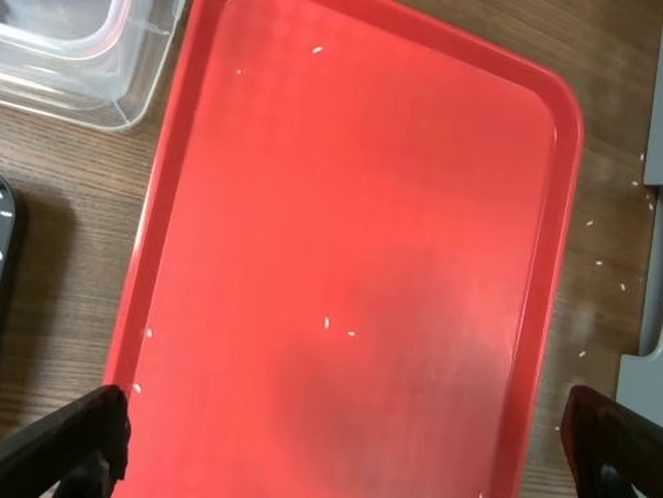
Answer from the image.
> What's the range from the camera to the red tray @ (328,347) (centimeters)? Leave out the unit.
31
> Would a move to the left bring the gripper in line with the red tray?
Yes
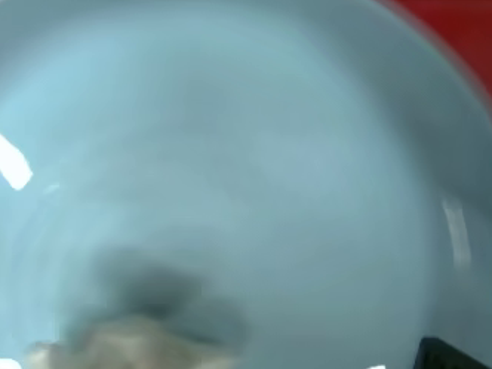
> What's the range from the camera to the plate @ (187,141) (centimeters)? Leave out the unit.
14
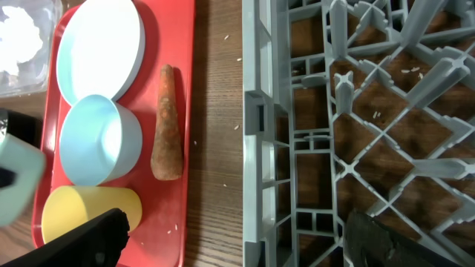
> What's the range from the camera to the red tray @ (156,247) (centimeters)? Leave out the unit.
29
